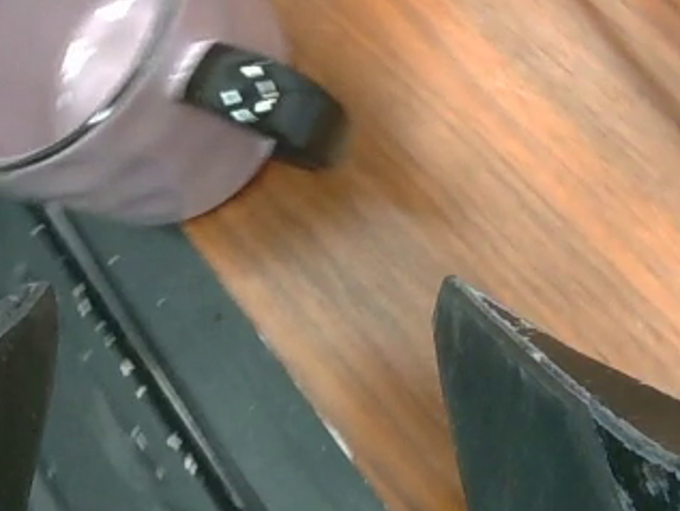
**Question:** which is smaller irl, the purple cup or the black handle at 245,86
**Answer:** the black handle

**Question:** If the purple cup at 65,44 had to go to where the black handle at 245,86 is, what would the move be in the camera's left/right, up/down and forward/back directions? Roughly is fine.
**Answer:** 6 centimeters right, 2 centimeters down and 8 centimeters back

